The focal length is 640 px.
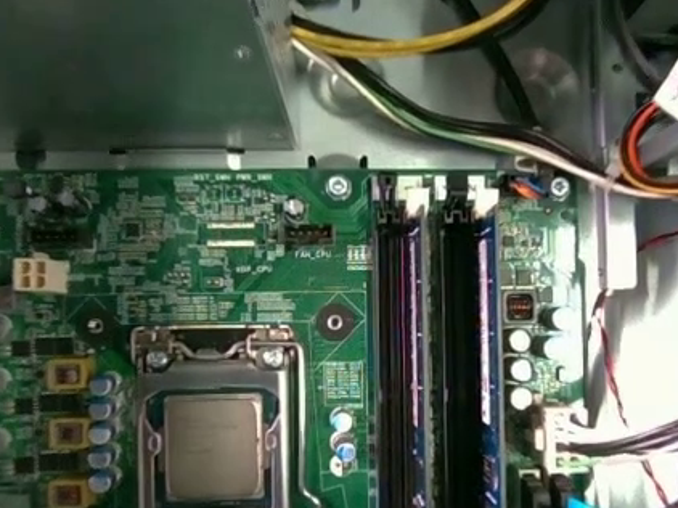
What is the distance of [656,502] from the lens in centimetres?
20.2

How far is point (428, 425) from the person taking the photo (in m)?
0.184

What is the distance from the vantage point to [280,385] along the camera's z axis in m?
0.198

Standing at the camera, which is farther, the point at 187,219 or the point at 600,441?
the point at 187,219

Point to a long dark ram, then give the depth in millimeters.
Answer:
(469, 335), 191 millimeters

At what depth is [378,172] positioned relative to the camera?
8.17 inches

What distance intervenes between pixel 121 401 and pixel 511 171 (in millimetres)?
144

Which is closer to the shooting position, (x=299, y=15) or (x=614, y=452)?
(x=614, y=452)

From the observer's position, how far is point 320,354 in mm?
203

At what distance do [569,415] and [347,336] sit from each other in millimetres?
72

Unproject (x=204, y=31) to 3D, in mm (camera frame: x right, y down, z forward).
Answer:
(-27, -45, 136)

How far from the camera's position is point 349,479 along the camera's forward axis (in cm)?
19.8

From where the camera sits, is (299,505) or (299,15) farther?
(299,15)

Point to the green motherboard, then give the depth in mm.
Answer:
(24, 335), 205 mm

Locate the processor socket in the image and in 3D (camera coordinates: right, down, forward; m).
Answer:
(214, 447), at (-0.038, 0.059, 0.194)

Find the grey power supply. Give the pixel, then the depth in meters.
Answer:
(57, 31), 0.137 meters

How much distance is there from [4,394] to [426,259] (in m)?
0.138

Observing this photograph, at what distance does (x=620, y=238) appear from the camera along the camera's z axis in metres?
0.210

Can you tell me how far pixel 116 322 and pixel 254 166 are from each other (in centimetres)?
6.7

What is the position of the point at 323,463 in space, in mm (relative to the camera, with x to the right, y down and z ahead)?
(-5, 67, 198)

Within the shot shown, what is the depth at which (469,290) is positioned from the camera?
19.3 centimetres
